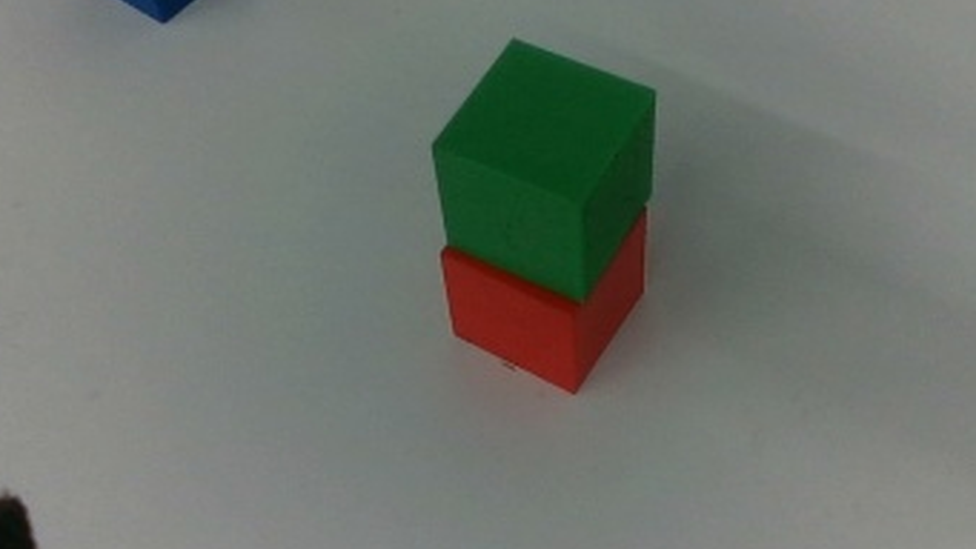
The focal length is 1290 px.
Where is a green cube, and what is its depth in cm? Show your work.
Pixel: (542, 152)
Edges: (501, 266), (584, 66)
Size in pixels = sqrt((584 - 501)^2 + (266 - 66)^2) = 217 px
True size: about 6.8 cm
Distance from the camera = focal length * true size / size in pixels = 1290 * 6.8 / 217 = 40.4 cm
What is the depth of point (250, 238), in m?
0.48
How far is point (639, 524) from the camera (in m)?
0.41
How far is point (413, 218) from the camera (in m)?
0.49
